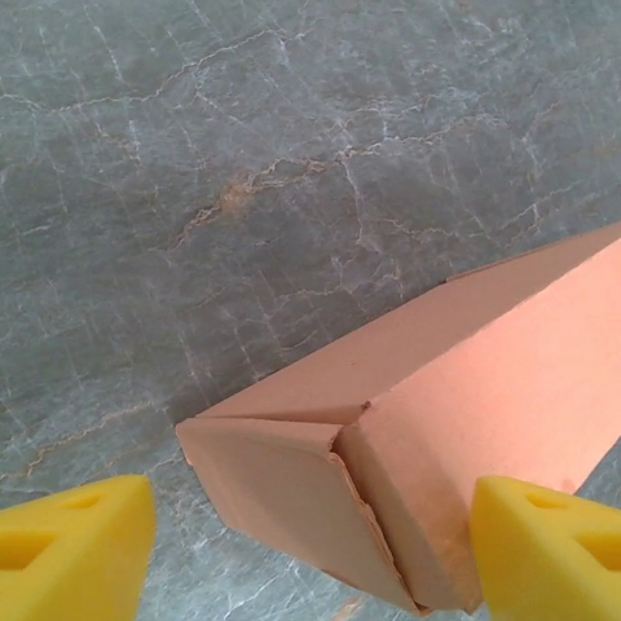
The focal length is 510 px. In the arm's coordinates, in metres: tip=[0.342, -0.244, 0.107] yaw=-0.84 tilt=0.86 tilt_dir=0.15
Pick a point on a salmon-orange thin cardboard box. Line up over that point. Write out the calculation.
Salmon-orange thin cardboard box: pixel (515, 369)
Going straight down, the gripper lands at: (165, 471)
Offset right in the picture ≈ 0.050 m
Offset up in the picture ≈ 0.025 m
Picture right, in the arm's axes = (cos(yaw), sin(yaw)) = (cos(-0.84), sin(-0.84)) = (0.667, -0.745)
Picture up, in the arm's axes = (-sin(yaw), cos(yaw)) = (0.745, 0.667)
Move = offset right × picture right + offset up × picture up = 0.050 × (0.667, -0.745) + 0.025 × (0.745, 0.667) = (0.052, -0.021) m
Target = tip + move = (0.342, -0.244) + (0.052, -0.021) = (0.394, -0.265) m
Distance to move = √(0.052² + (-0.021)²) = 0.056 m
Lined up before moving (within 0.02 m)? 0.056 ≥ 0.02, so no
